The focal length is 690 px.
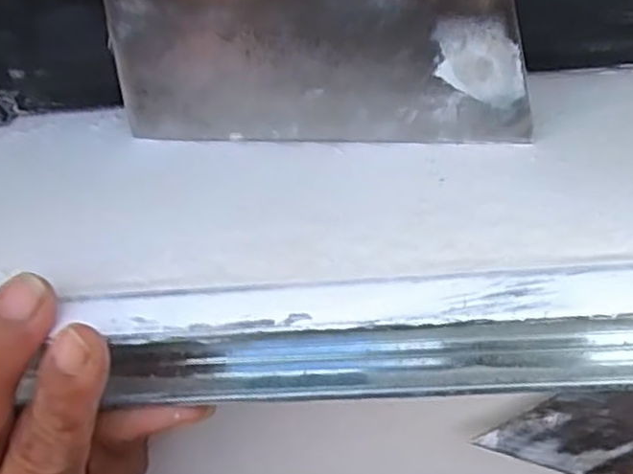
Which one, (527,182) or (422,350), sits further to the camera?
(422,350)

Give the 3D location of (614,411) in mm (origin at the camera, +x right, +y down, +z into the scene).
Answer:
(114, 67, 254)

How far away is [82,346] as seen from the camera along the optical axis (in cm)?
20.1

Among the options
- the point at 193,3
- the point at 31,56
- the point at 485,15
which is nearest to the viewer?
the point at 485,15

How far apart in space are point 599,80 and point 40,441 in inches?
8.69

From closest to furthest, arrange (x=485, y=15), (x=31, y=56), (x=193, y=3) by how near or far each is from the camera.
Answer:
(x=485, y=15)
(x=193, y=3)
(x=31, y=56)

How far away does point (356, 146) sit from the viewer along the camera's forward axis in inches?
9.58

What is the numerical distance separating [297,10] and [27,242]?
122 millimetres

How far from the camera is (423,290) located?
198mm

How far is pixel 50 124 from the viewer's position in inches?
11.26

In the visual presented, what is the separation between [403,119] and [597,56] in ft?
0.25

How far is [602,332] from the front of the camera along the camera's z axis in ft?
0.73

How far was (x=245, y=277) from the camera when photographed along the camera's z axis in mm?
218

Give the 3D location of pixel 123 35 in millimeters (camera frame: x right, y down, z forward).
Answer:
(-64, -68, 241)

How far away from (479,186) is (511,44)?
0.05 meters

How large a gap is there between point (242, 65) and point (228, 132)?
2.9cm

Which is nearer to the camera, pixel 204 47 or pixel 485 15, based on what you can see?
pixel 485 15

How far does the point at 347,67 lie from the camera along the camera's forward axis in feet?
0.74

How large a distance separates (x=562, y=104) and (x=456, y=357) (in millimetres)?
97

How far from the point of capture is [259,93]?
0.24 metres

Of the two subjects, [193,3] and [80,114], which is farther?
[80,114]

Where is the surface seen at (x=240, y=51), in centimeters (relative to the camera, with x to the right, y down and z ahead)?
(-2.5, -6.2, 23.3)

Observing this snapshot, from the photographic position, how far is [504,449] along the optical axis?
10.83 inches
